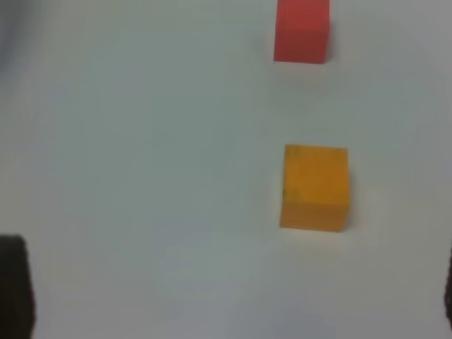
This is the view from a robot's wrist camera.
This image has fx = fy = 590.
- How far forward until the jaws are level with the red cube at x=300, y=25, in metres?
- 0.327 m
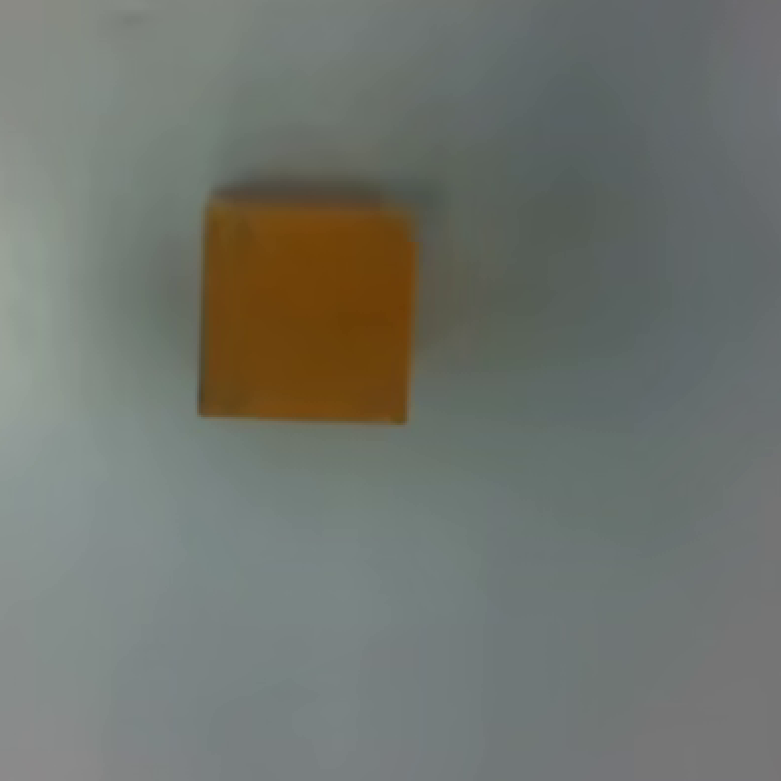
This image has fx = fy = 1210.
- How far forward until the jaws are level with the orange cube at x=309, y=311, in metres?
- 0.106 m
